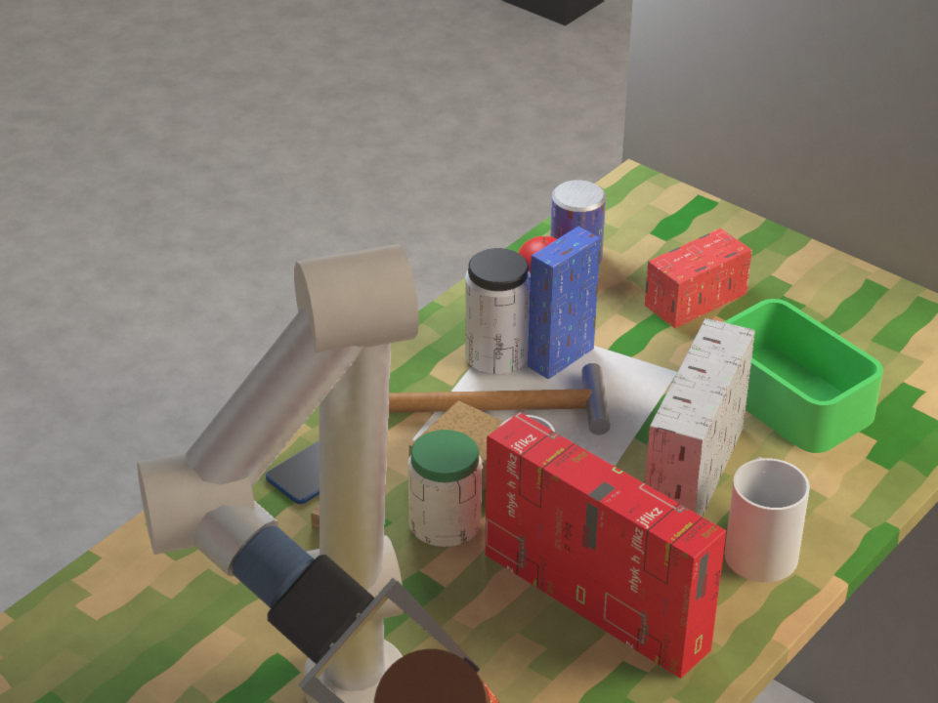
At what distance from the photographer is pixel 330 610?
5.525 feet

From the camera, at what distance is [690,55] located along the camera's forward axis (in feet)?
9.07

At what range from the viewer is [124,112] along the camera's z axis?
15.473 ft

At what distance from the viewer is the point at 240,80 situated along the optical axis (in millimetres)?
4835

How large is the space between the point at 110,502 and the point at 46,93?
149.3 cm

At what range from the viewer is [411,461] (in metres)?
2.25

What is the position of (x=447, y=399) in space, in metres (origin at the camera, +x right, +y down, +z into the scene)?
(-0.028, 0.061, 2.470)

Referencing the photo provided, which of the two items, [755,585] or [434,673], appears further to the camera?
[755,585]

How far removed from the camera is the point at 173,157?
4.57 m

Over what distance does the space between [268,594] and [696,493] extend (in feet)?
2.36

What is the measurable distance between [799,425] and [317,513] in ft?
1.99

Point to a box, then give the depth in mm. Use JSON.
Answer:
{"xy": [701, 416], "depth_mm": 2241}

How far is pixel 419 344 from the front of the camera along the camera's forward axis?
259.4cm

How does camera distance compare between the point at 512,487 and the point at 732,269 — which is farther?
the point at 732,269

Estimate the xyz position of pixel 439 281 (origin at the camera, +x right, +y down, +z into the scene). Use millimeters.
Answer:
(-64, -150, 4198)

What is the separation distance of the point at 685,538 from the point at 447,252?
228.8 centimetres

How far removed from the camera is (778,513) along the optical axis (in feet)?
7.18

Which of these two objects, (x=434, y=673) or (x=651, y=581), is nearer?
(x=434, y=673)
